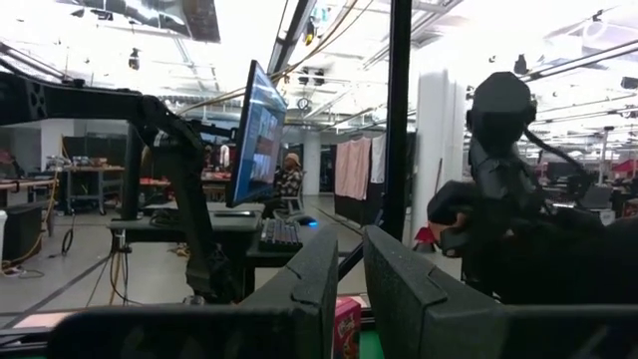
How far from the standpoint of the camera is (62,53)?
417.8cm

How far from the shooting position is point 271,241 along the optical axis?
1061mm

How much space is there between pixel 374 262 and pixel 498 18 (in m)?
4.363

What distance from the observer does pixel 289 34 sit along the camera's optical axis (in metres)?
2.850

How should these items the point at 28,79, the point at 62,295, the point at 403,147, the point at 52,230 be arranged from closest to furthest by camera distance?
the point at 28,79
the point at 403,147
the point at 62,295
the point at 52,230

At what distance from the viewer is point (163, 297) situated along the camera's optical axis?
2.715 meters

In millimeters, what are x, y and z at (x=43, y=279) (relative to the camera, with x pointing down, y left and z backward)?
(893, 2556, -2930)

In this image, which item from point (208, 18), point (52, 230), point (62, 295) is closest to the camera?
point (62, 295)

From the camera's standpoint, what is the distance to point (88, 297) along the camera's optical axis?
2631mm

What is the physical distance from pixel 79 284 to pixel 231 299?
307.2 cm

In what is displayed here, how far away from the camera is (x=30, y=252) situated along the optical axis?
3.381 m

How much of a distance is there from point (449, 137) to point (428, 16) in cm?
139.2

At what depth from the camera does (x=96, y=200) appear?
512.9cm

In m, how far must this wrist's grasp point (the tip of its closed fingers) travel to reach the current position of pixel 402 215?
0.613

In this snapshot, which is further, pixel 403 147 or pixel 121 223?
pixel 121 223

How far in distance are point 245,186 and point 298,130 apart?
429.0 cm

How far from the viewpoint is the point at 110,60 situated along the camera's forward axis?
4.468 metres

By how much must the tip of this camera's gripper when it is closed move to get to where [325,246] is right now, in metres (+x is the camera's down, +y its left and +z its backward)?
(-0.002, 0.009, 0.023)

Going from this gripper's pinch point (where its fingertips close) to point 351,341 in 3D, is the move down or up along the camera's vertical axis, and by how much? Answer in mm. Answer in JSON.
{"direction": "down", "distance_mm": 237}

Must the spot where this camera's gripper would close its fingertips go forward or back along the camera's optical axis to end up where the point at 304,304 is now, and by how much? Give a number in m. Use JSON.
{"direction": "back", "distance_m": 0.052}

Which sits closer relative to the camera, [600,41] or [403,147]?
[403,147]

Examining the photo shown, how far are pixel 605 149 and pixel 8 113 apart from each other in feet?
17.254

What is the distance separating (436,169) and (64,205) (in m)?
5.368

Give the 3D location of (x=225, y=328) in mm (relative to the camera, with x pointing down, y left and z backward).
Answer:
(16, 11, -36)

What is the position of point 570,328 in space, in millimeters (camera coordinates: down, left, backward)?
(16, -28, -35)

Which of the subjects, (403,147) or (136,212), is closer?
(403,147)

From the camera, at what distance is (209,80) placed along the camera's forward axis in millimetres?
4819
